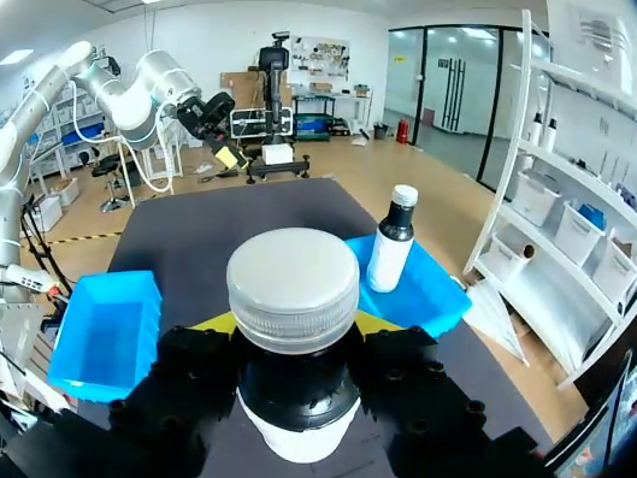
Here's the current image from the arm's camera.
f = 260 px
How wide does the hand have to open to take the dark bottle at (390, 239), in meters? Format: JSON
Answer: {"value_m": 0.06}
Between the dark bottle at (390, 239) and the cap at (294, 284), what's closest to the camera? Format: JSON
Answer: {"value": "cap"}
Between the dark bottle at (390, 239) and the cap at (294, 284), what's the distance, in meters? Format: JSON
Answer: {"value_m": 0.34}
